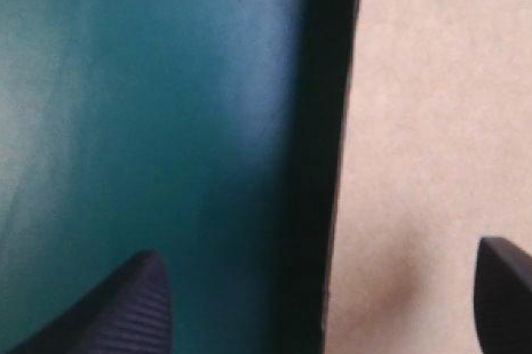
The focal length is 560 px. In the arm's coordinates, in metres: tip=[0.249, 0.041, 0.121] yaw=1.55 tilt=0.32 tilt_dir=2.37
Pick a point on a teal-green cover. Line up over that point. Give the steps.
Teal-green cover: at (126, 63)
Where the gripper would land: (285, 228)
Offset right in the picture ≈ -0.040 m
Offset up in the picture ≈ 0.049 m
Picture right, in the arm's axes = (cos(yaw), sin(yaw)) = (cos(1.55), sin(1.55)) = (0.021, 1.000)
Picture up, in the arm's axes = (-sin(yaw), cos(yaw)) = (-1.000, 0.021)
Move = offset right × picture right + offset up × picture up = -0.040 × (0.021, 1.000) + 0.049 × (-1.000, 0.021) = (-0.050, -0.039) m
New position = tip + move = (0.249, 0.041) + (-0.050, -0.039) = (0.199, 0.002) m
Distance to move = √((-0.050)² + (-0.039)²) = 0.063 m
Lined up before the move (within 0.02 m)? 0.063 ≥ 0.02, so no
